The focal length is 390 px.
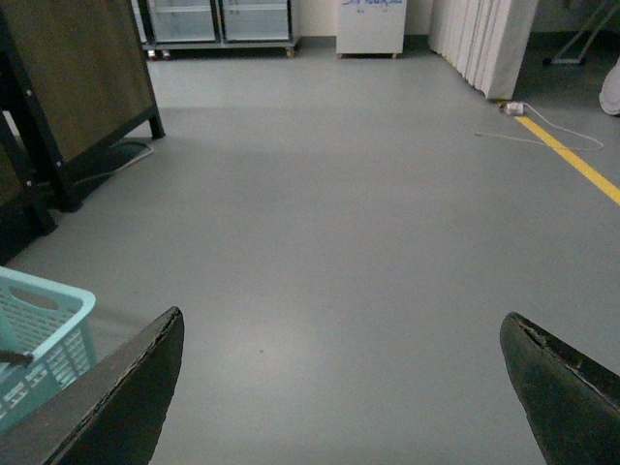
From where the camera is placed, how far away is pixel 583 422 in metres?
0.073

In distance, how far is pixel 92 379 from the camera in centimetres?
7.2

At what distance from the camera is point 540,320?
0.778 metres

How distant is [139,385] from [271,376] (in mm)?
648

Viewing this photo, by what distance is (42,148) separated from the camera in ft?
3.510

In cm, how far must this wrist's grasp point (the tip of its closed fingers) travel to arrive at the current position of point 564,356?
5.0

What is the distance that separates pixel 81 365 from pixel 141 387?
22.45 inches

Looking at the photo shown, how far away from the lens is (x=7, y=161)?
96.6 centimetres

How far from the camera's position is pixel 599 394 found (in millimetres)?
70

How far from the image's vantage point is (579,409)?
0.243 ft

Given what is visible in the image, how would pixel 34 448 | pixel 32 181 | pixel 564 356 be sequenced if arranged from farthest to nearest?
pixel 32 181 → pixel 564 356 → pixel 34 448

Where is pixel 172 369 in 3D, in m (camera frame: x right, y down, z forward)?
(-0.033, 0.031, 0.091)

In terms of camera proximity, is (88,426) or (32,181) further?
(32,181)

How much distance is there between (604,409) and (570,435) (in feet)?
0.039

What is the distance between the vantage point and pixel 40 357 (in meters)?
0.464

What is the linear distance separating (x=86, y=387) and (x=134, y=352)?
0.011 m

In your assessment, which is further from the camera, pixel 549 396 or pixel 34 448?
pixel 549 396

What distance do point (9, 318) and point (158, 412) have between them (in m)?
0.733

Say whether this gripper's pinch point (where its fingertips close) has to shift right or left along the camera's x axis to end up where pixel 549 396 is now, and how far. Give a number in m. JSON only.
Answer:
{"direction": "right", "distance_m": 0.043}

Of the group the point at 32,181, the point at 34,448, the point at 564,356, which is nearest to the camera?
the point at 34,448

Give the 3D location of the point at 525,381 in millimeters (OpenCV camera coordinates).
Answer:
(50, 34, 89)

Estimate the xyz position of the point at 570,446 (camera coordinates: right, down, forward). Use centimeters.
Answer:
(5.2, 4.2, 7.7)

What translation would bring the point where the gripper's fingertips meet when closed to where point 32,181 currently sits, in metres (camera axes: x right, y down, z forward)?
(-0.761, -0.173, 0.935)

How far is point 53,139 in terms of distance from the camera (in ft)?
3.565

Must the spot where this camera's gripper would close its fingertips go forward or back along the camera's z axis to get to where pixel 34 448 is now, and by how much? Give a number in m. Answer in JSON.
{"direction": "back", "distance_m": 0.043}
